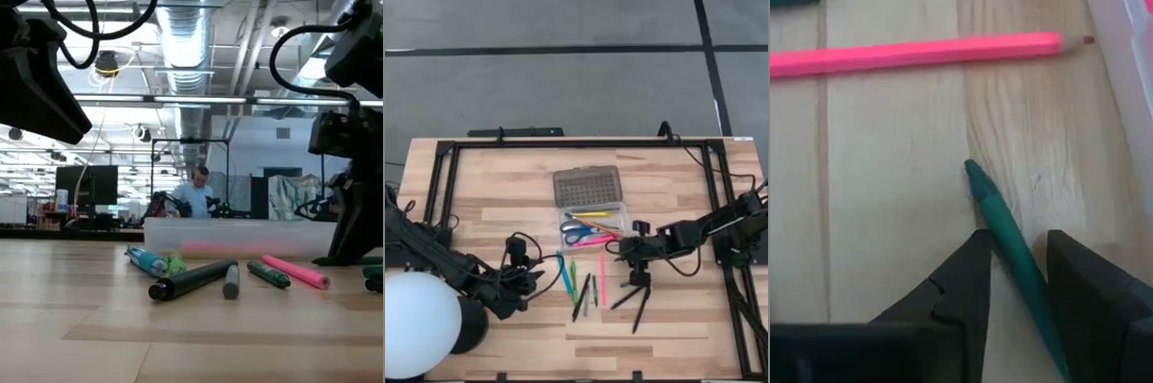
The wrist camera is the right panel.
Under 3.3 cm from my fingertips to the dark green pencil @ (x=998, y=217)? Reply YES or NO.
YES

